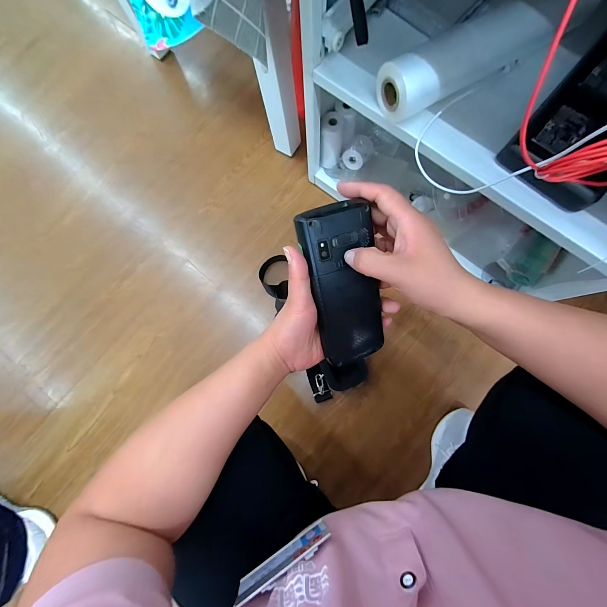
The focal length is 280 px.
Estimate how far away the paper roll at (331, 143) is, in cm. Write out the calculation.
Edge pixels: (331, 111), (331, 169)
Physical span: about 12.7 cm
Span in the image = 169 - 111 = 58 px
Depth = focal length * physical span / span in the image = 280 * 12.7 / 58 = 61.3 cm
